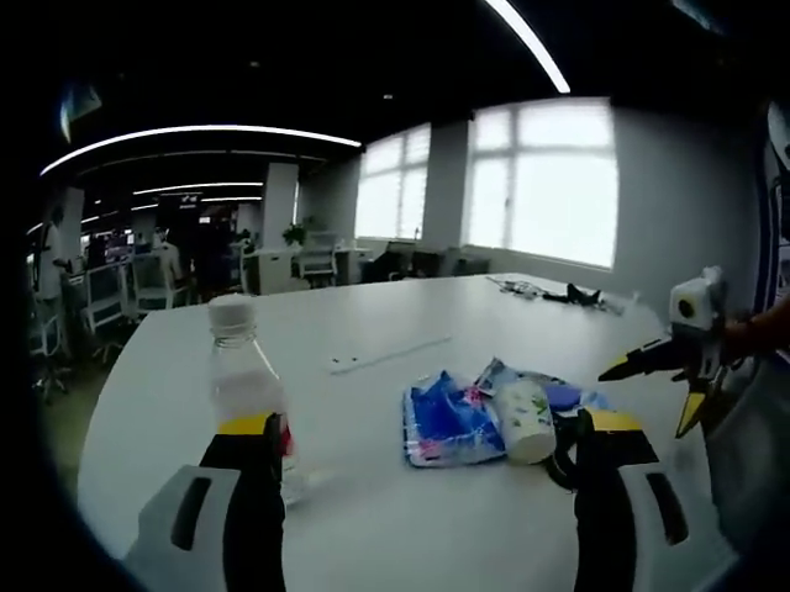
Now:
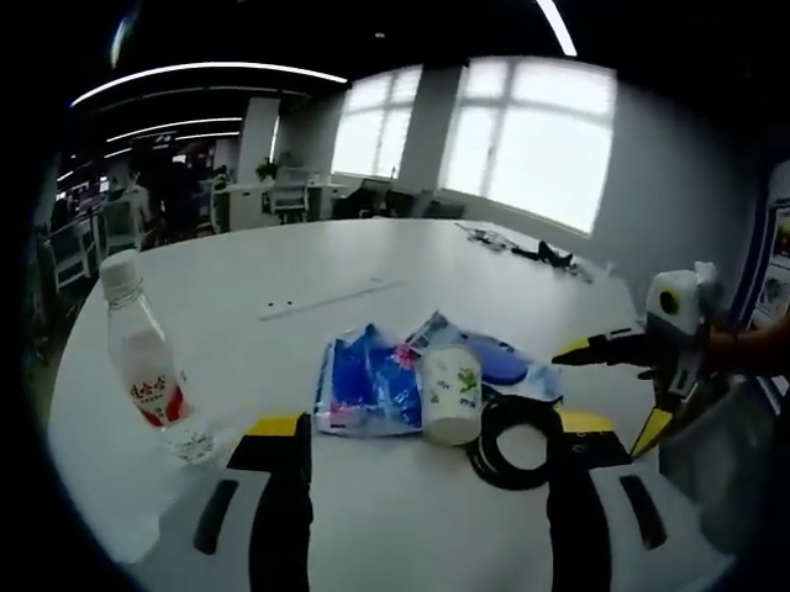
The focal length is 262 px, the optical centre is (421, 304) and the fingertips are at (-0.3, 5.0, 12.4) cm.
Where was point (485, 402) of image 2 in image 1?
[554, 424]
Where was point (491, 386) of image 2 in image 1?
[555, 412]
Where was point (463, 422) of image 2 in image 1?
[543, 438]
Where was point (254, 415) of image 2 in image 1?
[348, 456]
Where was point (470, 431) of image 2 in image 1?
[548, 446]
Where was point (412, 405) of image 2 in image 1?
[492, 435]
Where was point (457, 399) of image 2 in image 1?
[536, 419]
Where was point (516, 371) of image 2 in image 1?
[572, 399]
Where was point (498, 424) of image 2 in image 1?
[566, 442]
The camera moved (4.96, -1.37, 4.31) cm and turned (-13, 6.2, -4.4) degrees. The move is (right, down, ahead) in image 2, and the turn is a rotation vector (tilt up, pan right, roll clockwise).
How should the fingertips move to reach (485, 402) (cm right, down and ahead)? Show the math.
Match in image 1: (554, 424)
Lens distortion: too large to triangulate
Depth ≈ 28.0 cm
Right of the camera ≈ 7.4 cm
Down from the camera ≈ 11.2 cm
From the fingertips = (right, down, depth) - fingertips = (7.4, 11.2, 28.0) - (-0.3, 5.0, 12.4) = (7.7, 6.2, 15.6) cm
Between the fingers? no
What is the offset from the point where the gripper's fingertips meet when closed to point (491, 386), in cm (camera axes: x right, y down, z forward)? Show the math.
Match in image 1: (555, 412)
Lens distortion: too large to triangulate
Depth ≈ 30.5 cm
Right of the camera ≈ 8.7 cm
Down from the camera ≈ 10.1 cm
From the fingertips = (right, down, depth) - fingertips = (8.7, 10.1, 30.5) - (-0.3, 5.0, 12.4) = (9.0, 5.1, 18.1) cm
Between the fingers? no
